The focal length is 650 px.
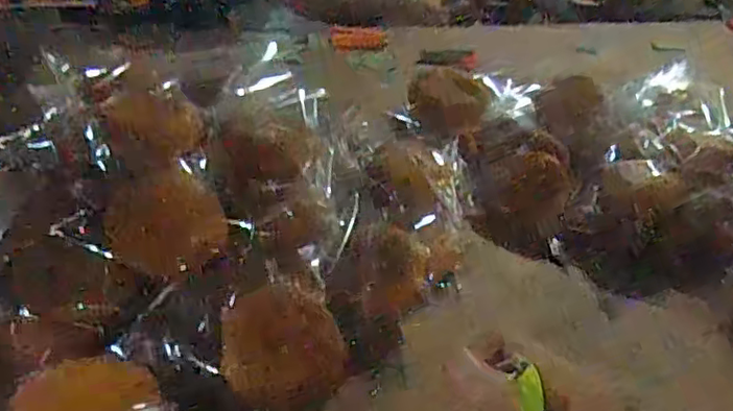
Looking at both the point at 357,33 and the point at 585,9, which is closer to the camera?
the point at 357,33

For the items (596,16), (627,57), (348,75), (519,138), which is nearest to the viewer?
(519,138)

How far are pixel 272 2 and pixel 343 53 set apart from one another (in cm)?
23.9

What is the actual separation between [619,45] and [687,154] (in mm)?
567

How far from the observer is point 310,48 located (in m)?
1.02

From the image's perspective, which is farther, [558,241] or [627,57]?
[627,57]

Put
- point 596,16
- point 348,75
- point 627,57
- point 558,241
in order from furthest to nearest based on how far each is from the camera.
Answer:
point 596,16 > point 627,57 > point 348,75 > point 558,241

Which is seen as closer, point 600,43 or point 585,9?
point 600,43

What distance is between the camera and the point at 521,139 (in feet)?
2.22

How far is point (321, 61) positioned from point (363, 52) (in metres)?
0.07

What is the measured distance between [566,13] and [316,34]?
128.7cm

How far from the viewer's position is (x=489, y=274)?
58.0 cm

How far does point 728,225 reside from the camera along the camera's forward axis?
1.934ft

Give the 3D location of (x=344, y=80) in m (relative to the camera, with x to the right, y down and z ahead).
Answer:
(-0.035, -0.195, 1.015)

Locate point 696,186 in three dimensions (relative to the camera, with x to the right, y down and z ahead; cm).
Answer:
(31.3, -1.8, 61.6)

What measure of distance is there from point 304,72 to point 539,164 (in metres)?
0.47

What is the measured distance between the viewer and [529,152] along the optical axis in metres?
0.67

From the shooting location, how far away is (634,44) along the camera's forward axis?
112.8cm

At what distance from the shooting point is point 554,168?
66.1 cm

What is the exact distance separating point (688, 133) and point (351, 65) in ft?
1.73

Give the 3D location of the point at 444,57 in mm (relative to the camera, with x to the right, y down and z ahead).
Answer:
(120, -228, 1004)

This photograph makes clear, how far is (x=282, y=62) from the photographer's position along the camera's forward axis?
0.98 meters

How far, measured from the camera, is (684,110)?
0.69 m
